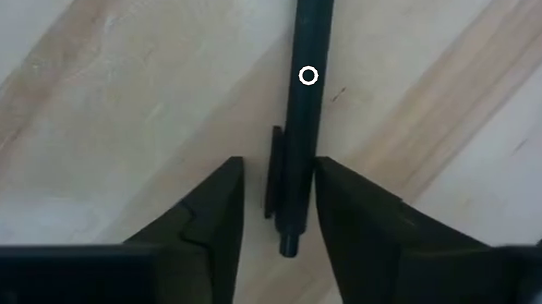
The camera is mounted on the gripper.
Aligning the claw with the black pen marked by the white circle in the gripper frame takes 0.7 cm to the right and 3.1 cm up.
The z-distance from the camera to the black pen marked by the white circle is 9.8 cm.
